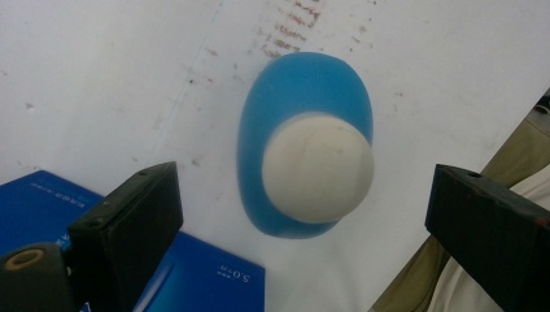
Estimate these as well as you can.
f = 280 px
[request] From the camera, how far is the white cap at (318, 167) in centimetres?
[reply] 7.0
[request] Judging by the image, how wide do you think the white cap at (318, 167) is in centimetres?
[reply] 3.0
